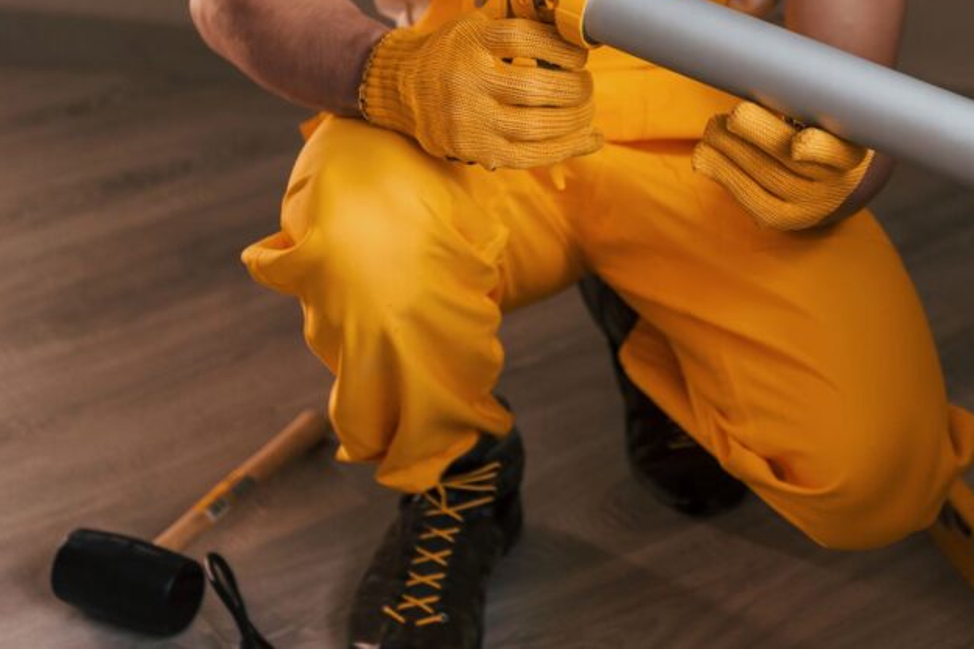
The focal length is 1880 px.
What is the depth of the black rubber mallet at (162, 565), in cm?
159.9
